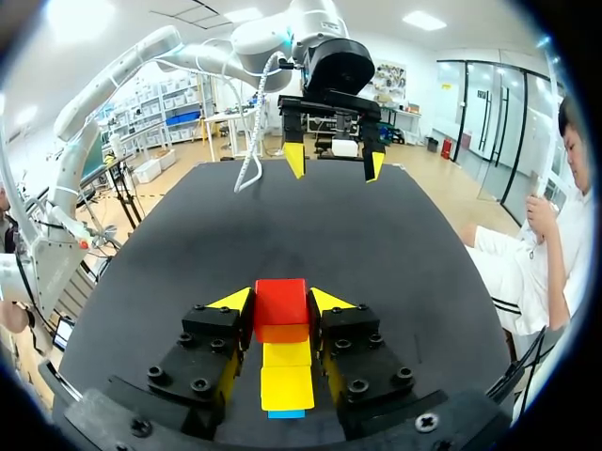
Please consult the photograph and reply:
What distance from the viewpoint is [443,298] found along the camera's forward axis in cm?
20.0

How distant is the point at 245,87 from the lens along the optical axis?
11.130ft

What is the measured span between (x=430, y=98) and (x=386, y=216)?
195.45 inches

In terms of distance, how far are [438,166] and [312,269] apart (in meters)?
3.704

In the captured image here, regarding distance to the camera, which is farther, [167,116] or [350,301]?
[167,116]

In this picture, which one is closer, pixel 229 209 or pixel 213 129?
pixel 229 209

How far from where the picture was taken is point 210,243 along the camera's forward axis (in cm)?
30.8

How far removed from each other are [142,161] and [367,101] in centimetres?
413.0

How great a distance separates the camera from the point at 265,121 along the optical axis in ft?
11.301

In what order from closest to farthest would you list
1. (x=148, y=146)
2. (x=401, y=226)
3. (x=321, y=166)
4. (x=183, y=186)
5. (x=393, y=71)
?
(x=401, y=226)
(x=183, y=186)
(x=321, y=166)
(x=393, y=71)
(x=148, y=146)

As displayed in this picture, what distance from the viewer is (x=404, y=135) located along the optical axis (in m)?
3.561

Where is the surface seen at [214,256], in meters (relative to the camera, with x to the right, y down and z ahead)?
(-0.111, 0.058, 0.285)

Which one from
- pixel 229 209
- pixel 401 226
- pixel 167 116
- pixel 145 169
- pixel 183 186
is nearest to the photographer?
pixel 401 226

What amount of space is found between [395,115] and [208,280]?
4.559m

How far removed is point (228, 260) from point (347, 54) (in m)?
0.304

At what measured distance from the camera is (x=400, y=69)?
112.80 inches

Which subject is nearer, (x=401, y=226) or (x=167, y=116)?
(x=401, y=226)

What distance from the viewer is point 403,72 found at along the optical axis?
290.3 cm

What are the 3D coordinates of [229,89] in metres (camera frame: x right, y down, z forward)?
(-1.260, -2.747, 3.451)

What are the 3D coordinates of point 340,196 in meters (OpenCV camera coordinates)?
(0.112, -0.047, 0.413)

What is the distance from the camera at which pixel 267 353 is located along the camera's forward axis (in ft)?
0.336

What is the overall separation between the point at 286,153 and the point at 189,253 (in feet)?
0.716

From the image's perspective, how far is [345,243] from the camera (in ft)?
0.994
